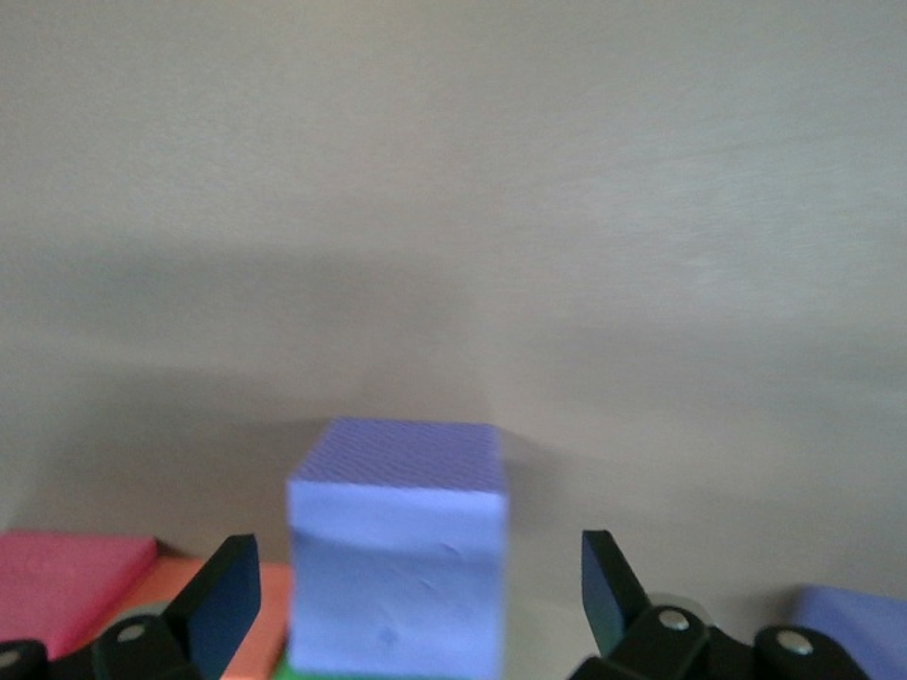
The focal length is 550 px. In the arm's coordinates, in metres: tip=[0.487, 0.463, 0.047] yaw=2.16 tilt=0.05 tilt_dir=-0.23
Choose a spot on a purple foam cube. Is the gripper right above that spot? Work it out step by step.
Purple foam cube: at (398, 503)
Spot straight below the gripper: (420, 541)
Error right in the image ≈ -0.004 m
Error up in the image ≈ 0.017 m
Image right, in the arm's axes = (cos(yaw), sin(yaw)) = (cos(2.16), sin(2.16)) = (-0.556, 0.831)
Image up, in the arm's axes = (-sin(yaw), cos(yaw)) = (-0.831, -0.556)
Move = error right × image right + error up × image up = -0.004 × (-0.556, 0.831) + 0.017 × (-0.831, -0.556) = (-0.012, -0.013) m
Target = tip + move = (0.487, 0.463) + (-0.012, -0.013) = (0.475, 0.450) m
Length of the move = √((-0.012)² + (-0.013)²) = 0.018 m
Lined up (within 0.02 m)? 0.018 < 0.02, so yes
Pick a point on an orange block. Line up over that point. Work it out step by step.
Orange block: at (275, 584)
Spot straight below the gripper: (420, 541)
Error right in the image ≈ -0.062 m
Error up in the image ≈ -0.040 m
Image right, in the arm's axes = (cos(yaw), sin(yaw)) = (cos(2.16), sin(2.16)) = (-0.556, 0.831)
Image up, in the arm's axes = (-sin(yaw), cos(yaw)) = (-0.831, -0.556)
Move = error right × image right + error up × image up = -0.062 × (-0.556, 0.831) + (-0.040) × (-0.831, -0.556) = (0.068, -0.029) m
Target = tip + move = (0.487, 0.463) + (0.068, -0.029) = (0.555, 0.434) m
Length of the move = √(0.068² + (-0.029)²) = 0.074 m
Lined up already (within 0.02 m)? 0.074 ≥ 0.02, so no
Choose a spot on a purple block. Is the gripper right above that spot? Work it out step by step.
Purple block: at (868, 624)
Spot straight below the gripper: (420, 541)
Error right in the image ≈ 0.159 m
Error up in the image ≈ -0.051 m
Image right, in the arm's axes = (cos(yaw), sin(yaw)) = (cos(2.16), sin(2.16)) = (-0.556, 0.831)
Image up, in the arm's axes = (-sin(yaw), cos(yaw)) = (-0.831, -0.556)
Move = error right × image right + error up × image up = 0.159 × (-0.556, 0.831) + (-0.051) × (-0.831, -0.556) = (-0.046, 0.160) m
Target = tip + move = (0.487, 0.463) + (-0.046, 0.160) = (0.441, 0.623) m
Length of the move = √((-0.046)² + 0.160²) = 0.166 m
Lined up (within 0.02 m)? 0.166 ≥ 0.02, so no
